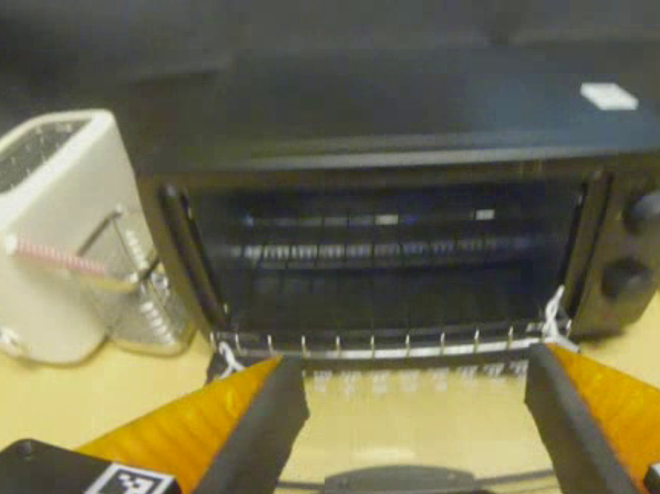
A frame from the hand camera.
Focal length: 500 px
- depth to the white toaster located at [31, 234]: 32.6 centimeters
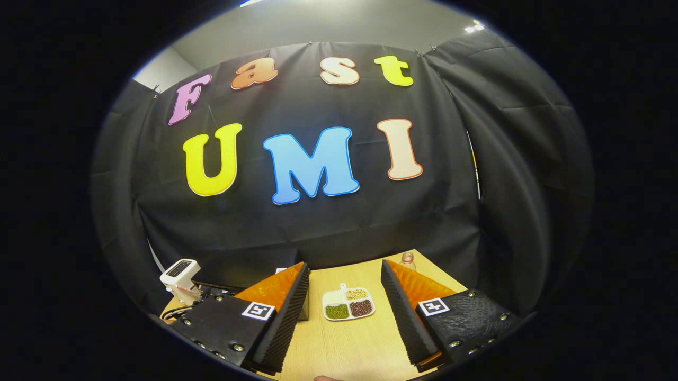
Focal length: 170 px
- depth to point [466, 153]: 63.8 centimeters
